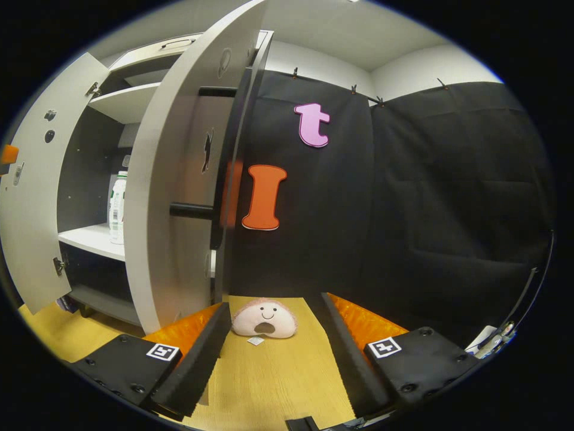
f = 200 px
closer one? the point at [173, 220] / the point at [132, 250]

the point at [132, 250]

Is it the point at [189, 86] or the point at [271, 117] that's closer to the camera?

the point at [189, 86]

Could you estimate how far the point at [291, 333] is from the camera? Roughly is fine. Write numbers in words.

fifty-one centimetres

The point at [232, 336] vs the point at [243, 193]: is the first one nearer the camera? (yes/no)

yes

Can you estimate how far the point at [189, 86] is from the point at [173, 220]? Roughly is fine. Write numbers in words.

eleven centimetres

